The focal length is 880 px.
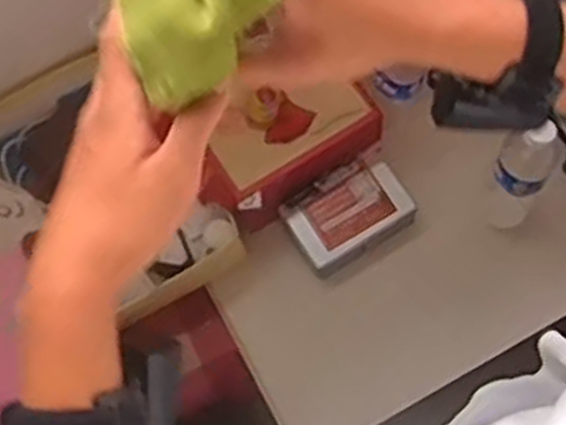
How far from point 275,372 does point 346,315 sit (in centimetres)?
11.2

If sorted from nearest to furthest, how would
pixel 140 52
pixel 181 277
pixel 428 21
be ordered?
pixel 140 52
pixel 428 21
pixel 181 277

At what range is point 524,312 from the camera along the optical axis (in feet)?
3.529

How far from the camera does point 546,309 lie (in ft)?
3.521

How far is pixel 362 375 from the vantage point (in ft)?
3.522

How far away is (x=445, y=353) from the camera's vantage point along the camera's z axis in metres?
1.079

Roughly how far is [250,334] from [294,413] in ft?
0.357

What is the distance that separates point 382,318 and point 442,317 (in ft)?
0.247

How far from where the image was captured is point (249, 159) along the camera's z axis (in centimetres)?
102.3

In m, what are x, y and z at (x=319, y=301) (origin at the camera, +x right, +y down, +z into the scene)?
(0.046, 0.111, 1.088)

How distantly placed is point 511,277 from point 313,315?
0.254 metres

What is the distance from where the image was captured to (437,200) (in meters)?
1.101

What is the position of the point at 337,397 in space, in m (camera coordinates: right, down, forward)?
(0.066, 0.225, 1.064)

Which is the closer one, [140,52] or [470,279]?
[140,52]

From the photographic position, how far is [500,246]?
3.574 feet

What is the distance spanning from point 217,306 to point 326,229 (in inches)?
6.56

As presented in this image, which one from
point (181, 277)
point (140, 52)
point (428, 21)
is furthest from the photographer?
point (181, 277)

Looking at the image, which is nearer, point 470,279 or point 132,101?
point 132,101

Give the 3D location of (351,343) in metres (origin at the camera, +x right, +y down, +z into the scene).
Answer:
(0.085, 0.163, 1.080)

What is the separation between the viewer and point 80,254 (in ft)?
1.387

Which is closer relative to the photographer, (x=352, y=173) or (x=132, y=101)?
(x=132, y=101)

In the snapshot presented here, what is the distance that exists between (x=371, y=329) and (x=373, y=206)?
0.153 meters

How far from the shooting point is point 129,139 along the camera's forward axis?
43.6cm
